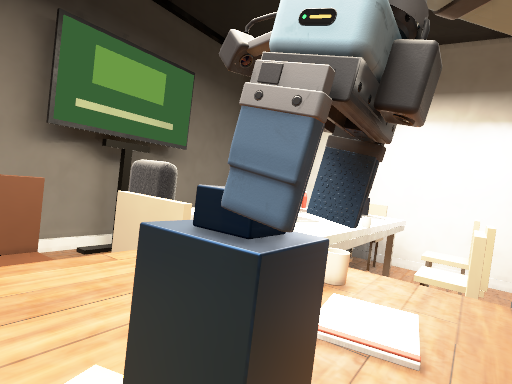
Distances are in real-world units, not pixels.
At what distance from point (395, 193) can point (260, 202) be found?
5.349m

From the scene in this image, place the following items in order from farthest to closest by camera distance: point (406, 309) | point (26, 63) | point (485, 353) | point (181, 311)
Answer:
point (26, 63) → point (406, 309) → point (485, 353) → point (181, 311)

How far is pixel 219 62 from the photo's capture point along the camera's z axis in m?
5.568

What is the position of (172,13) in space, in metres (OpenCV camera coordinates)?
(-1.172, -2.505, 4.654)

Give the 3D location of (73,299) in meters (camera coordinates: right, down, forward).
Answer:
(-0.362, 0.213, 0.657)

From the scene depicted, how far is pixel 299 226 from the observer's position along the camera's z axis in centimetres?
226.7

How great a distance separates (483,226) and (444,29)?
2.659 m

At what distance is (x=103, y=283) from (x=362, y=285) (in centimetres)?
71.9

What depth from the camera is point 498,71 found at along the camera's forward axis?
14.463 ft

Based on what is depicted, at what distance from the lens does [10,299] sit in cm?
62.3

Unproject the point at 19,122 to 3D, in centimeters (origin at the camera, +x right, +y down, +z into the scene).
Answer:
(-234.5, -68.9, 328.8)

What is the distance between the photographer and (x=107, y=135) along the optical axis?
13.355 ft

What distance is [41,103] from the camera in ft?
11.250

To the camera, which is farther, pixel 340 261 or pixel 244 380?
pixel 340 261

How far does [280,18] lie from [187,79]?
4.746 m

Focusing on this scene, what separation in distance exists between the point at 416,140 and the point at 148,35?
13.311 feet

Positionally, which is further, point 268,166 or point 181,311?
point 181,311

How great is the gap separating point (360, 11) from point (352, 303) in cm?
76.2

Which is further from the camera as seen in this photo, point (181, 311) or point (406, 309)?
point (406, 309)

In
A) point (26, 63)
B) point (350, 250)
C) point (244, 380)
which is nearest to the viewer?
point (244, 380)

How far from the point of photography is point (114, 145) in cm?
382.7

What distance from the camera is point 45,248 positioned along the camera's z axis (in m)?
3.555

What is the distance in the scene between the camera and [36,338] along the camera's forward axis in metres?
0.502
